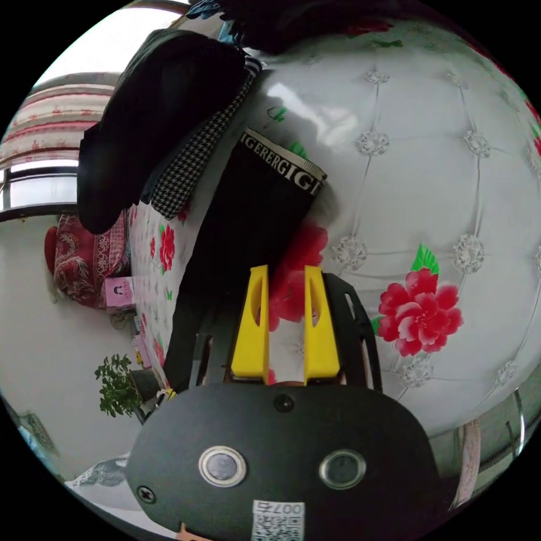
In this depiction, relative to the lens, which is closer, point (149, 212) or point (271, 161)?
point (271, 161)

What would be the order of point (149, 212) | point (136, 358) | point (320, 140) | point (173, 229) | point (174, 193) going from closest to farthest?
point (320, 140) → point (174, 193) → point (173, 229) → point (149, 212) → point (136, 358)

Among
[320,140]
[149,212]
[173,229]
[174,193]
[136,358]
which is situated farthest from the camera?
[136,358]

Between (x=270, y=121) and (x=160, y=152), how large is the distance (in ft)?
0.717

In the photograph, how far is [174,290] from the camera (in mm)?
460

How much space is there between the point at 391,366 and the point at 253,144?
0.315 metres

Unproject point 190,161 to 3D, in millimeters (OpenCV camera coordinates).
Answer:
(-170, -228, 290)

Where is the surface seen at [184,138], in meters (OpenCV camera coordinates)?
(-0.175, -0.260, 0.252)

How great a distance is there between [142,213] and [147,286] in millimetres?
429

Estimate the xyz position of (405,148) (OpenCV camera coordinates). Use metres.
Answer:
(0.137, -0.126, 0.111)

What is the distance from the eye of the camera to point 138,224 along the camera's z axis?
2.785 feet

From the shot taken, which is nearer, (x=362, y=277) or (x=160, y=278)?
(x=362, y=277)

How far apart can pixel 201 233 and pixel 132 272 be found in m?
1.227

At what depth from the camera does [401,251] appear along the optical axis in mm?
129

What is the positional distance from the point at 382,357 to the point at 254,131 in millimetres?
316

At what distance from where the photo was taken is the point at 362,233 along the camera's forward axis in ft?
0.495

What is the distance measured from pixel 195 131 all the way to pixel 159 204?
177mm

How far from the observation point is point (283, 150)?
15.2cm

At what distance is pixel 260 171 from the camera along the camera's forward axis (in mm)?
196

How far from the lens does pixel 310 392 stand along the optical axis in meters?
0.045

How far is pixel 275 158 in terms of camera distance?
0.164 m

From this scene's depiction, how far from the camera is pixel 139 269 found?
84.4 centimetres

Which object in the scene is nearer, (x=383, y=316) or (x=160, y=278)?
(x=383, y=316)
